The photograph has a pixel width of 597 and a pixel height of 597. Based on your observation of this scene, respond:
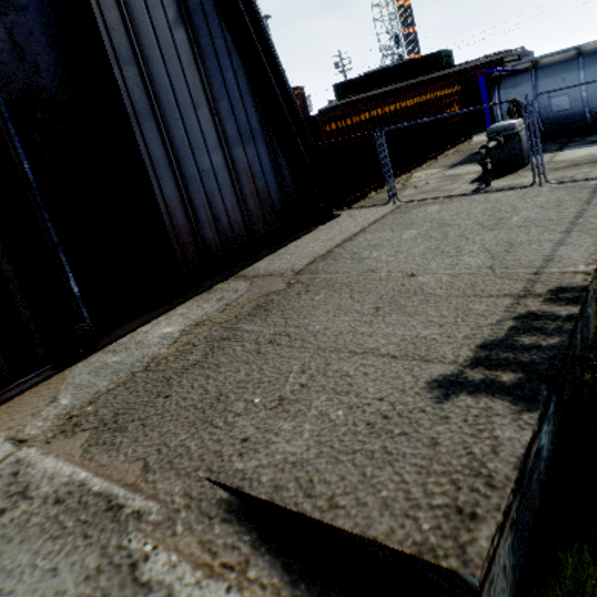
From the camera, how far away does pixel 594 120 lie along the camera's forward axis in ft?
52.6

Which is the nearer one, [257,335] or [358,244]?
[257,335]

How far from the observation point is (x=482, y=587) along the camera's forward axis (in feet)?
8.65

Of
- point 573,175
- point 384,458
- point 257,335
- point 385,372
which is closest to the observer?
point 384,458

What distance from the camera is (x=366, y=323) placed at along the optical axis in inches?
223

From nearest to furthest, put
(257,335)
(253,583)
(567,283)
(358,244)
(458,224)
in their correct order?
(253,583) < (567,283) < (257,335) < (458,224) < (358,244)

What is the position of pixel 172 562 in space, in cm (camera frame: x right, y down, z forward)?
(-79, 164, 340)

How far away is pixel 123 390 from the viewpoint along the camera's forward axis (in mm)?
5819

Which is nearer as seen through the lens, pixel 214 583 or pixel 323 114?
pixel 214 583

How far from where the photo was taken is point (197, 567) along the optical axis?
3355mm

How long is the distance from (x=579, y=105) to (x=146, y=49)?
48.4 feet

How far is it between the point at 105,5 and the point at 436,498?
8295mm

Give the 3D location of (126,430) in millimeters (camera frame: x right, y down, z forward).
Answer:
(-1623, 1213, 4948)

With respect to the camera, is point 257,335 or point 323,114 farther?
point 323,114

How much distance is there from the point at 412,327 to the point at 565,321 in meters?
1.46

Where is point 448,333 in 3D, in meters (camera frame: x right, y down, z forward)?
(1.50, 0.32, 4.89)

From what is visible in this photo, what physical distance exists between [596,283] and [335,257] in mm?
4171

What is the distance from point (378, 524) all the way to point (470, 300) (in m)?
3.09

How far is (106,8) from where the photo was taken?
7.45m

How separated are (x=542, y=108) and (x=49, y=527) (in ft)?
60.6

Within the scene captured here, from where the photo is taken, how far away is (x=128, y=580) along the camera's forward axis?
10.9 ft

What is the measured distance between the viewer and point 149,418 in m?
5.04

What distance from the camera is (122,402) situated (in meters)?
5.53
